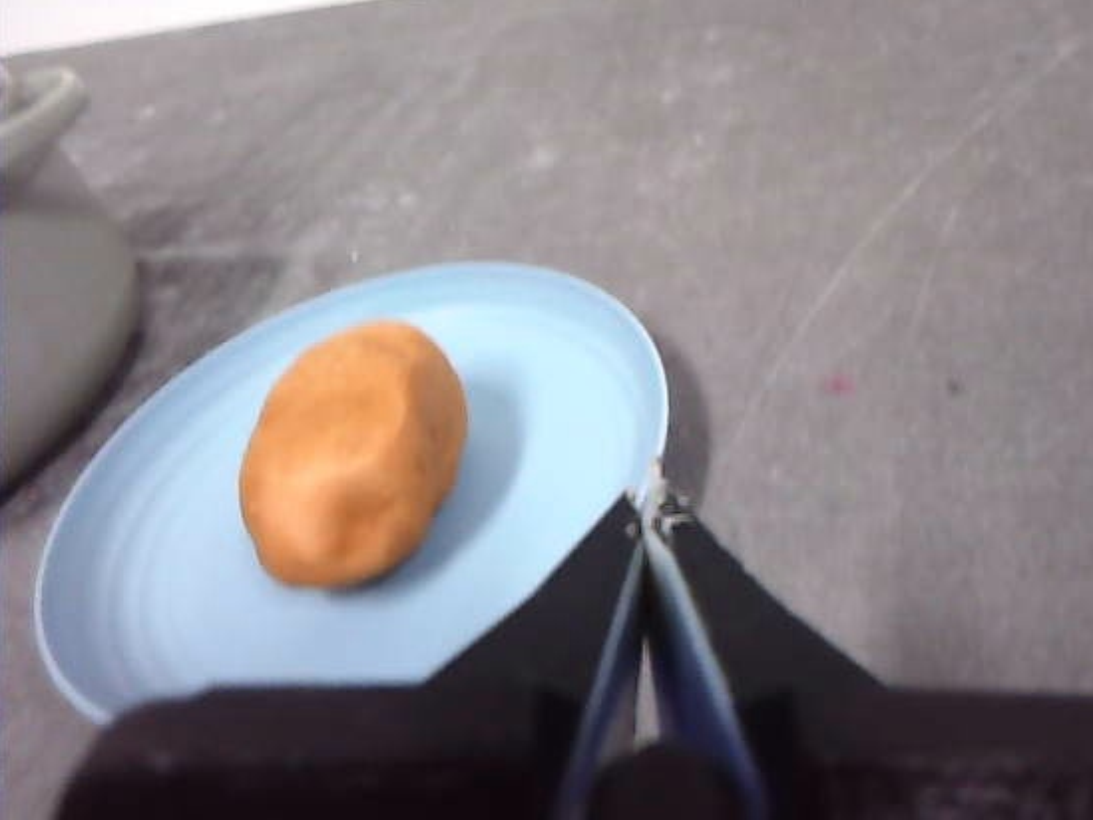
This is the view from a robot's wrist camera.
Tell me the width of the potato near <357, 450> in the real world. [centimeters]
5.8 cm.
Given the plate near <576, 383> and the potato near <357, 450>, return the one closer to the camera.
The potato.
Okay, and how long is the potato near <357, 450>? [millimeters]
88 mm.
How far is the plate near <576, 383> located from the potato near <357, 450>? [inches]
3.8 in.
